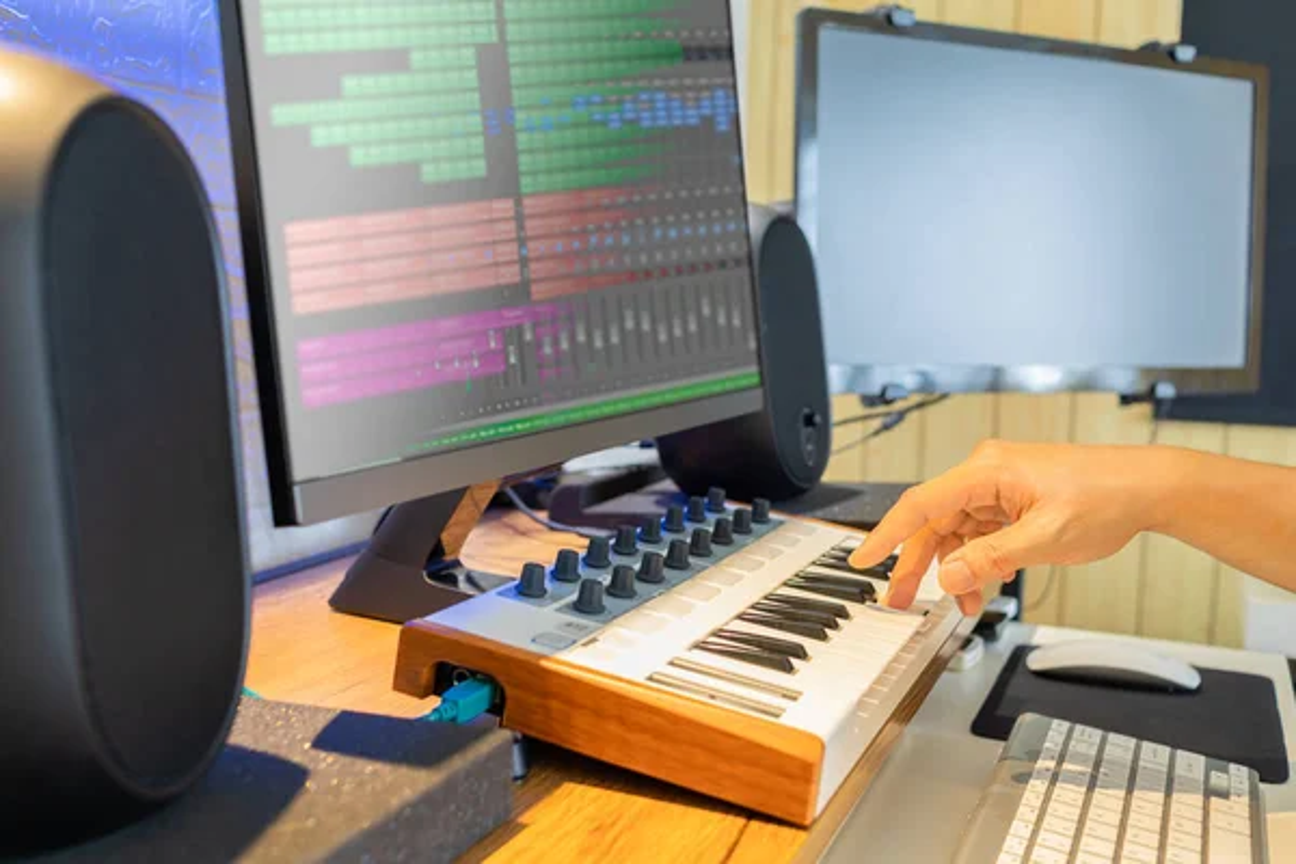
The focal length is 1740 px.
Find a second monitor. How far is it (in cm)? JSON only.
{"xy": [1027, 210], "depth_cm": 176.1}
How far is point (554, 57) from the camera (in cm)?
110.2
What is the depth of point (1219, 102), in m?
1.801
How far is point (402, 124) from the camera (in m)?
0.984
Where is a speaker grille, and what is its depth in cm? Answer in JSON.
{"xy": [147, 443], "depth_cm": 79.6}
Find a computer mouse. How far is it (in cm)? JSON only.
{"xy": [1113, 666], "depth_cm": 122.3}
